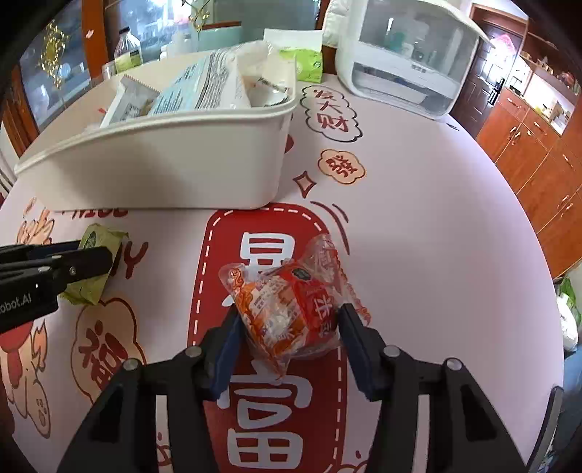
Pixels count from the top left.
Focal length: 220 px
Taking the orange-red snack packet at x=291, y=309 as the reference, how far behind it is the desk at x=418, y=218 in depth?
89 mm
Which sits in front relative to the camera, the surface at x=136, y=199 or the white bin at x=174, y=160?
The white bin at x=174, y=160
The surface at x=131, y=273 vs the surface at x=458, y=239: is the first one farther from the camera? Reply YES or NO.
NO
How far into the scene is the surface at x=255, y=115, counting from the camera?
92 mm
